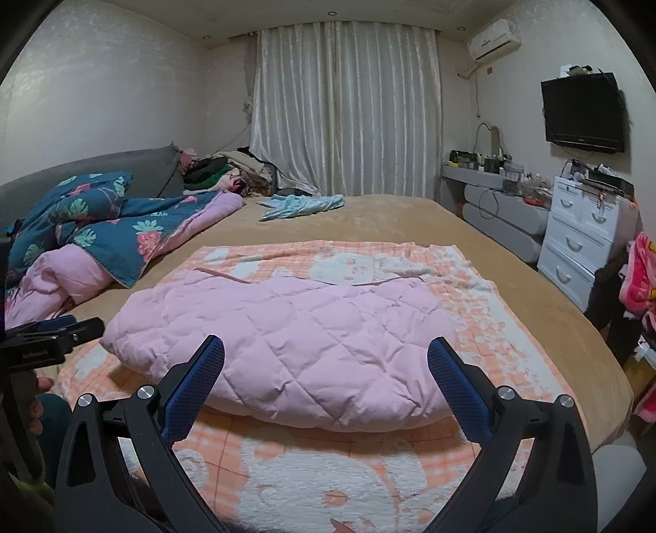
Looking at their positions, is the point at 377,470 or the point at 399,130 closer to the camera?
the point at 377,470

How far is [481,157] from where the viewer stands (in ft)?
7.353

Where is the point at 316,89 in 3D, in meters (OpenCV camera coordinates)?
(-0.108, -2.048, 2.335)

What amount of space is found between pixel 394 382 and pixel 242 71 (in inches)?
140.48

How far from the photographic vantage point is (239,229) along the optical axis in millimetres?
1173

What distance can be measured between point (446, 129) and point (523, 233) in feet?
6.215

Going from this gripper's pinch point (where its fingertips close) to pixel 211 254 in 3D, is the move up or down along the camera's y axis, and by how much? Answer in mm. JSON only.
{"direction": "up", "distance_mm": 91}

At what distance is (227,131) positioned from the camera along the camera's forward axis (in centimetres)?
268.1

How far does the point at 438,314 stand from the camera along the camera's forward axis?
1.103ft

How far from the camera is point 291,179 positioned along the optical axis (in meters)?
2.824

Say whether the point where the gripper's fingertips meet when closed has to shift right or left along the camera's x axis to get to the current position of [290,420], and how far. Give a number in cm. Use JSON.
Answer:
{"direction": "left", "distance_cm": 4.3}

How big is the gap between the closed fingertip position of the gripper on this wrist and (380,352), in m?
0.199

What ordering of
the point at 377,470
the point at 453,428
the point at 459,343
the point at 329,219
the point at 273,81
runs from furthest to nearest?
1. the point at 273,81
2. the point at 329,219
3. the point at 459,343
4. the point at 453,428
5. the point at 377,470

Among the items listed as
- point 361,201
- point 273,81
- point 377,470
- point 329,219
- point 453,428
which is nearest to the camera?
point 377,470

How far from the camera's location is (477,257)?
2.442ft

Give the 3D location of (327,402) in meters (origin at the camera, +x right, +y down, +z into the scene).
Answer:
(0.001, 0.143, 0.244)

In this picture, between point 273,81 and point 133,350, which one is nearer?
point 133,350

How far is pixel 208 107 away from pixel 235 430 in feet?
11.756

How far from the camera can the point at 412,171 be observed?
270.2 cm

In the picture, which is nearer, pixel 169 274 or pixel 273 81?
pixel 169 274

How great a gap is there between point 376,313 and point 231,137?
316.7cm

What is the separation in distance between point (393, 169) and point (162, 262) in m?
2.609

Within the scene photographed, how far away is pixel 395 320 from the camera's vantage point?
0.353m

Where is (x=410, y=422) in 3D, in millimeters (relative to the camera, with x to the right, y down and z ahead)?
(92, 168, 226)

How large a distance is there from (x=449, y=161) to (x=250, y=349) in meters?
3.155

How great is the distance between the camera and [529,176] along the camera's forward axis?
1485 millimetres

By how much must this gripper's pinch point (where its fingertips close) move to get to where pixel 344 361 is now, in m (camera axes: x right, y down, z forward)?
(0.021, 0.073, 0.155)
